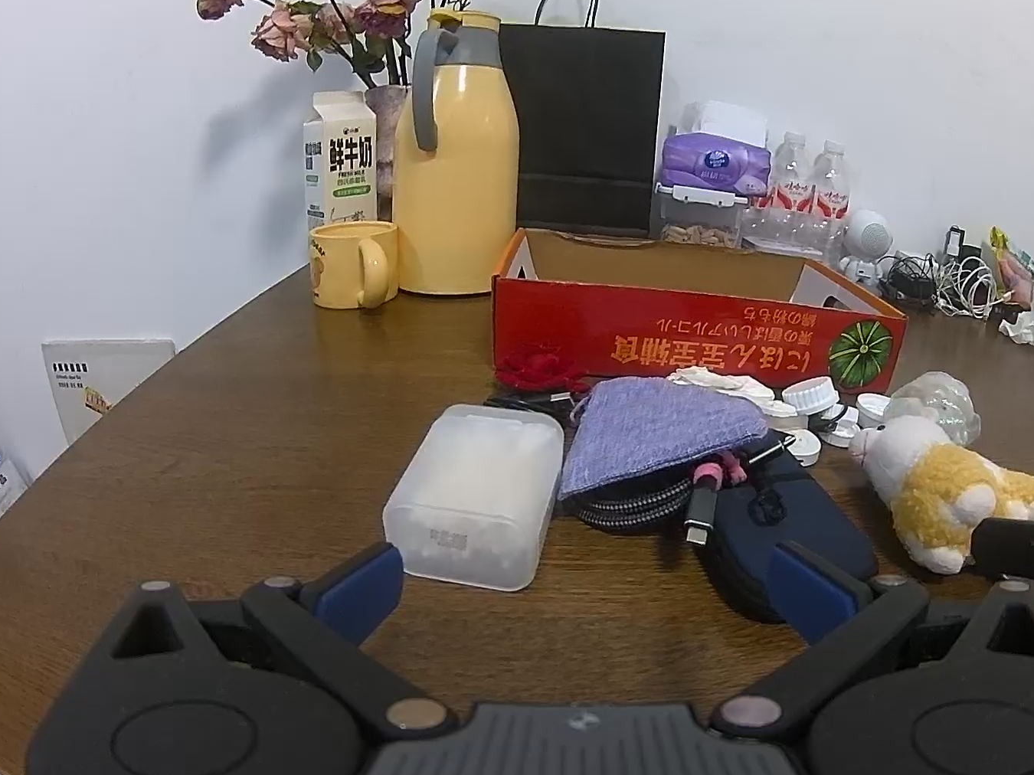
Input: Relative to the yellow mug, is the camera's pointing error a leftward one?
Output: no
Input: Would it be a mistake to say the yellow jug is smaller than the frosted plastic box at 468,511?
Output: yes
